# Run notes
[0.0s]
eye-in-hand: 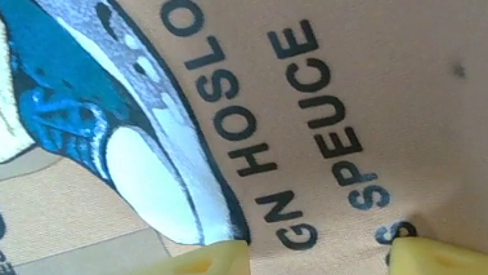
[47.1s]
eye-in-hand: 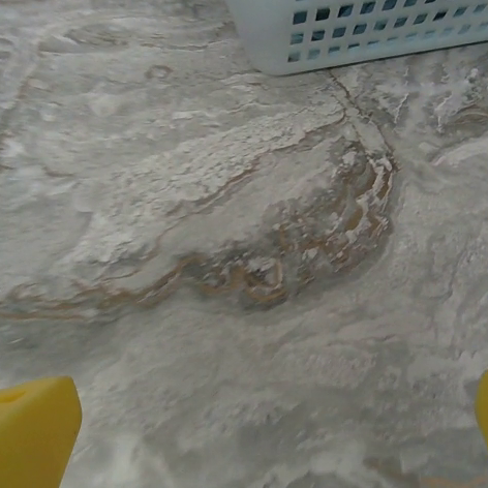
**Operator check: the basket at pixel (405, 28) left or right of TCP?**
right

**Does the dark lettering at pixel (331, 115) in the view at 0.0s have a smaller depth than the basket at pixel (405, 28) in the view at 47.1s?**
yes

